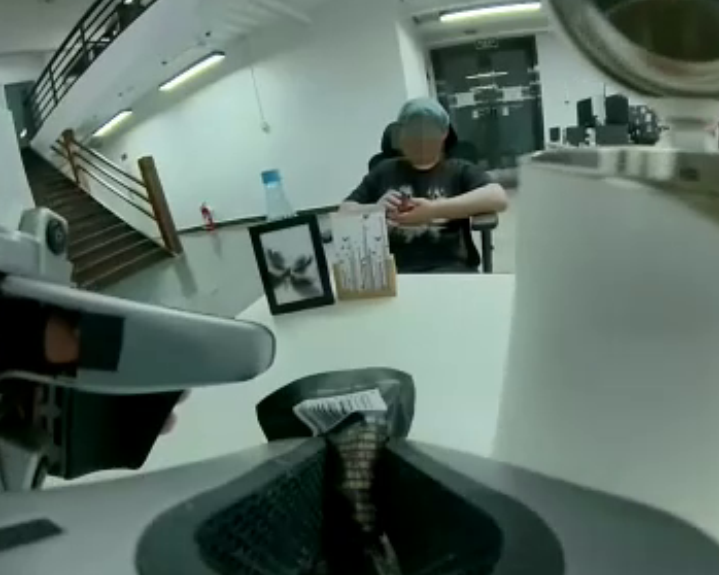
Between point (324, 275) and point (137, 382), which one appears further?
point (324, 275)

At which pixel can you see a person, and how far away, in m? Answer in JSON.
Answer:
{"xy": [421, 172], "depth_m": 1.204}

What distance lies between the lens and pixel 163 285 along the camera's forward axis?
2.69 metres

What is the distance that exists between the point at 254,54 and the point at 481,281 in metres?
4.56

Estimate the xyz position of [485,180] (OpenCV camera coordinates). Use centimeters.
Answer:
(46.4, -39.8, 107.9)

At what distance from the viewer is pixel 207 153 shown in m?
4.35

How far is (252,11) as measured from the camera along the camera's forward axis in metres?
2.83

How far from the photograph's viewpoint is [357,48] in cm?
310.6

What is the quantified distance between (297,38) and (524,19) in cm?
345.2

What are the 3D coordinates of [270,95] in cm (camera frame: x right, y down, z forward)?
(-116.6, -252.4, 367.9)

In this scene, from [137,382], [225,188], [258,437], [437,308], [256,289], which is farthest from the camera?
[225,188]

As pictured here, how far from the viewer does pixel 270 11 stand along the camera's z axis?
9.698 feet

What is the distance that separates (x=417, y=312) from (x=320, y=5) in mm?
4243

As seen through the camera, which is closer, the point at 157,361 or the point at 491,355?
the point at 157,361

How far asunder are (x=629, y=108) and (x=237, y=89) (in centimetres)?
451.3

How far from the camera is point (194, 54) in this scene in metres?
3.42

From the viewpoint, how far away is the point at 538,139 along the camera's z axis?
4.59 metres

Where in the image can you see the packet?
[336,413]

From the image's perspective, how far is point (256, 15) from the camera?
296.6 cm
